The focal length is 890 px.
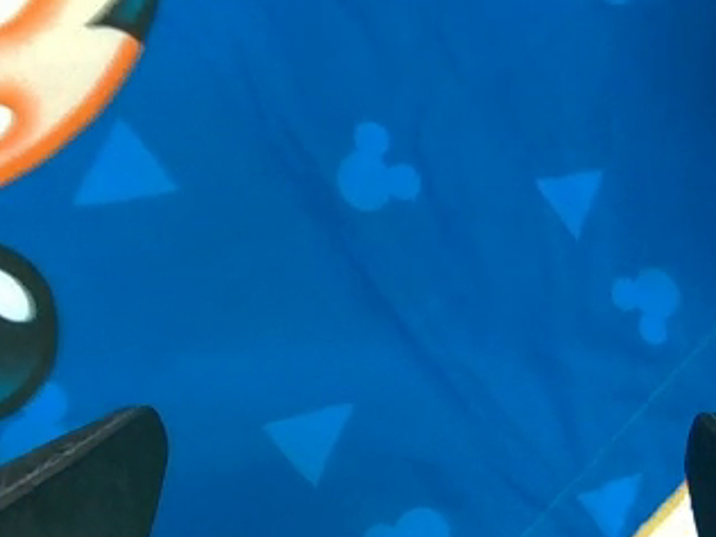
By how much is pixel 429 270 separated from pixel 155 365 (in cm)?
11.2

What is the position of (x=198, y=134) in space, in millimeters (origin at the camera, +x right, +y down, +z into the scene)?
(-58, -49, 337)

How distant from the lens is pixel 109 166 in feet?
1.073

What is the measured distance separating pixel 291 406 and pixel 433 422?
0.193 feet

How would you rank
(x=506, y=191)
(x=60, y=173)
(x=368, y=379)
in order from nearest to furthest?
1. (x=60, y=173)
2. (x=368, y=379)
3. (x=506, y=191)

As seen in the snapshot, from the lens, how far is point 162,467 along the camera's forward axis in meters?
0.159

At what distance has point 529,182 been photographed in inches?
14.84

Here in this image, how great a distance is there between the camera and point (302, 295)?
343mm

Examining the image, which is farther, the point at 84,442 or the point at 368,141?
the point at 368,141

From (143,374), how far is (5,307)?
0.051m

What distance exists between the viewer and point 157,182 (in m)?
0.332

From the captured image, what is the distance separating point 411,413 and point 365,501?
0.039 meters

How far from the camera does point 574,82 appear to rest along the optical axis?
38.8 cm

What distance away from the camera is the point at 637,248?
1.281 ft

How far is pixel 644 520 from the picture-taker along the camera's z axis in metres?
0.378

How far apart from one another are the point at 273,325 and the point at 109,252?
6.3cm

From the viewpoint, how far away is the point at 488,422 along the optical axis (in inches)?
14.21

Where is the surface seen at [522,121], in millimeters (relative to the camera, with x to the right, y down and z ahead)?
(71, -63, 378)

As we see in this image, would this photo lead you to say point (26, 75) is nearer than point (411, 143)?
Yes

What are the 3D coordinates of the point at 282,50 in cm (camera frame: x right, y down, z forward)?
(-2.8, -8.3, 35.0)

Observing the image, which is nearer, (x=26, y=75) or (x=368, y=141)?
(x=26, y=75)

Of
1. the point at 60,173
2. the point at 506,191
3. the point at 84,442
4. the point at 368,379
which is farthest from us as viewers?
the point at 506,191

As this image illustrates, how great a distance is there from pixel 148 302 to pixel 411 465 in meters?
0.119
